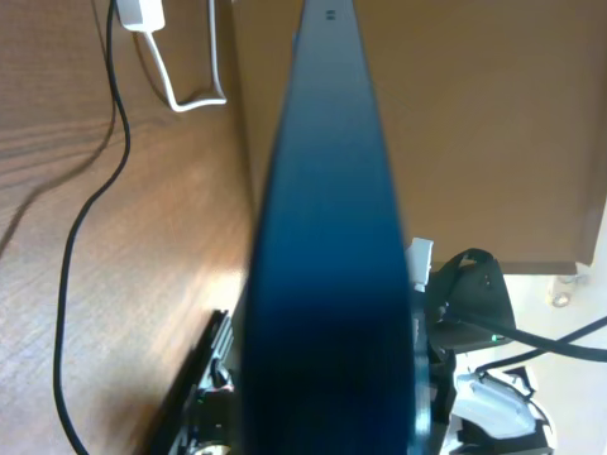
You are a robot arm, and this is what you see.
Q1. Work out how far point (23, 82) is from point (63, 240). [mm] Roughly is fine. Return JSON.
A1. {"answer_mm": 119}

Q2. How far off is point (119, 230) from point (49, 42)? [mm] Roughly is fine. Return JSON.
A2. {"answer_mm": 172}

Q3. Camera-to-point (214, 362) range? [mm] Roughly is fine. Return JSON.
A3. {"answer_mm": 602}

Q4. I'd like the distance from the camera to point (125, 392). [mm] Roughly is fine. Return JSON.
A4. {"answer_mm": 422}

Q5. distance from camera to point (63, 240)? [mm] Roughly is fine. Return JSON.
A5. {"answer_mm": 340}

Q6. How far back from the lens is point (49, 42)? [mm] Roughly is fine. Return JSON.
A6. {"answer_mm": 331}

Q7. Check if point (119, 230) is closer to camera than point (460, 293). Return JSON.
A7. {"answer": false}

Q8. What's the z-distance of point (23, 82) from the camera? [mm] Roughly is fine. Return JSON.
A8. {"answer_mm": 305}

